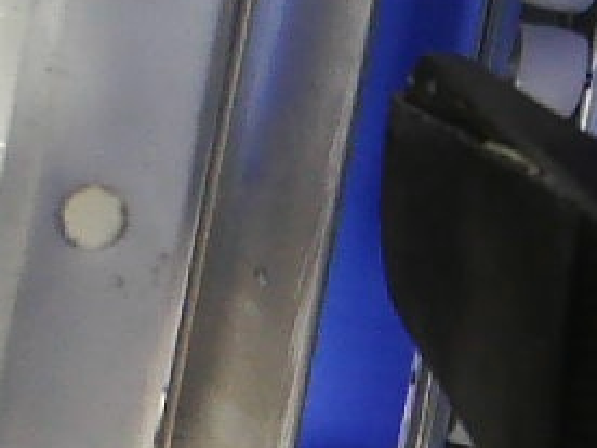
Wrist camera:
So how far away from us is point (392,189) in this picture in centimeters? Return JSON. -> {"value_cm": 13.6}
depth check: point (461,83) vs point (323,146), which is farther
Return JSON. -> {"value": "point (323,146)"}
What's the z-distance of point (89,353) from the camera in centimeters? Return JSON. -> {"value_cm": 16.7}
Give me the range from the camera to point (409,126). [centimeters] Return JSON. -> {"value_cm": 12.5}
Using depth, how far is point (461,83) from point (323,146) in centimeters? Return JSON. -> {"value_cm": 18.4}
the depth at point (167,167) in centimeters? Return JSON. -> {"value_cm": 16.9}
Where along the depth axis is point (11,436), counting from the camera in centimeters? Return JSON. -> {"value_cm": 16.8}
